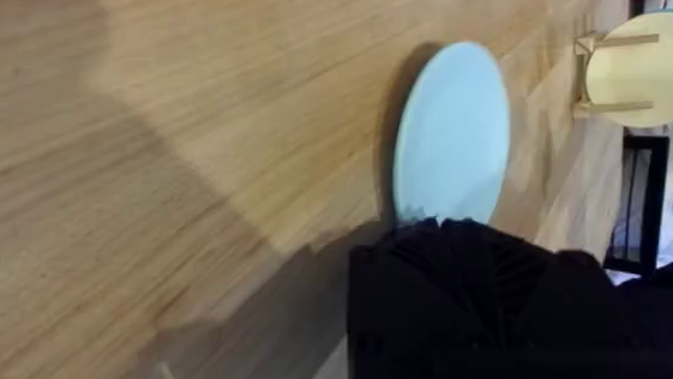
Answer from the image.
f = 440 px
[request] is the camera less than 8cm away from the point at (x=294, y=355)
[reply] No.
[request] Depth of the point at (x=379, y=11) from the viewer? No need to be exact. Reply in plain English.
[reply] Somewhere near 18cm.
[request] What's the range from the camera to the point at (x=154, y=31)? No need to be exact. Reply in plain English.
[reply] Somewhere near 11cm.
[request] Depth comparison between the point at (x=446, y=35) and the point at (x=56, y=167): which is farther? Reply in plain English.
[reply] The point at (x=446, y=35).
